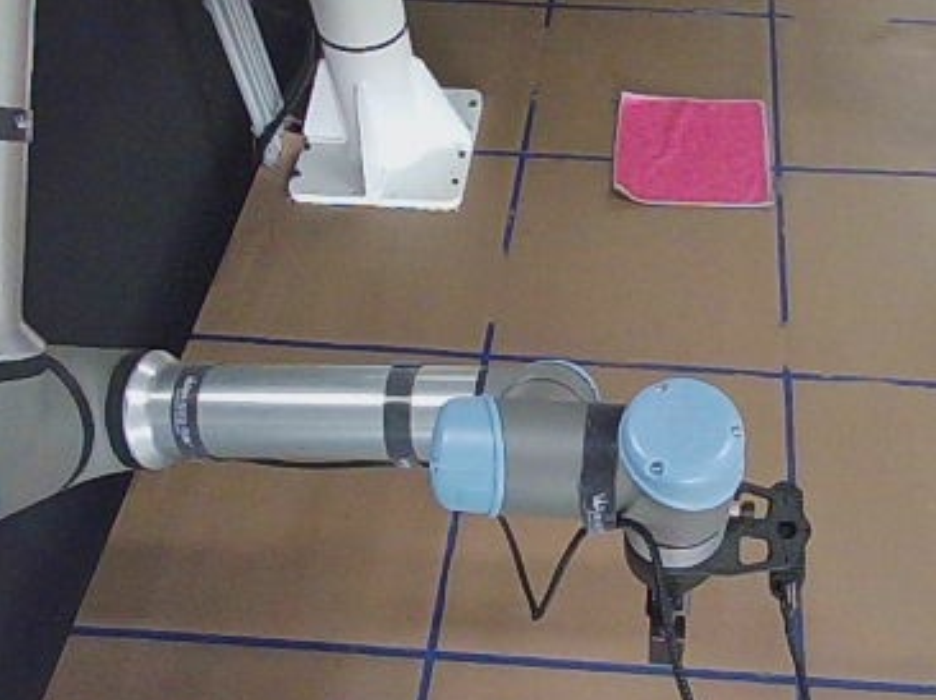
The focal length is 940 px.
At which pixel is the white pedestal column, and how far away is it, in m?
(377, 129), 1.362 m
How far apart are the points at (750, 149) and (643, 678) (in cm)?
85.8
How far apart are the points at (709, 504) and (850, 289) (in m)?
0.824
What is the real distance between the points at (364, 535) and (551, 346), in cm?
35.1
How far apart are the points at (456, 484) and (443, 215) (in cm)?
88.9
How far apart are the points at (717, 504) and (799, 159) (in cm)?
101.6
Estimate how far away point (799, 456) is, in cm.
116.5
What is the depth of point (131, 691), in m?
0.999
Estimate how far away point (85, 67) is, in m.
1.113
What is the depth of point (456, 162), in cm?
144.5
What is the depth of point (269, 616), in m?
1.046
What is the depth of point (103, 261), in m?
1.201
